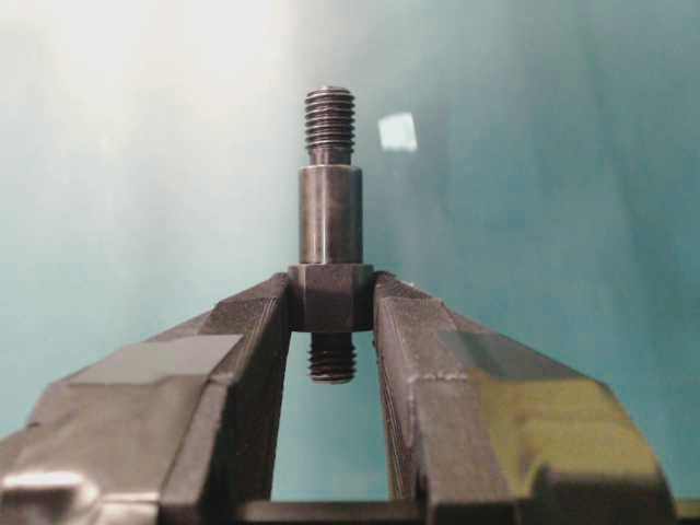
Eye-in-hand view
Tell me how far into the scene the point at (x=522, y=179) sits, measured from the camera. In centimetres, please.

approximately 22.4cm

I need to know which is nearer the camera, the shaft located at (x=330, y=224) or the point at (x=685, y=44).

the shaft located at (x=330, y=224)

Looking at this photo, what's the depth of the point at (x=522, y=254)? In centimetres, please.

approximately 21.6cm

Give me the depth of the point at (x=678, y=409). In centimetres, please.

approximately 19.7cm

Tell me how far it is between the shaft located at (x=330, y=224) and the point at (x=678, y=409). In centimetres, please.

approximately 11.4cm

What's the 3D distance the point at (x=685, y=44) to the point at (x=675, y=127)? In centimetres, please.

approximately 3.0cm

Can you tell how far the point at (x=468, y=59) is from the camera? In centimetres, please.

approximately 23.8cm

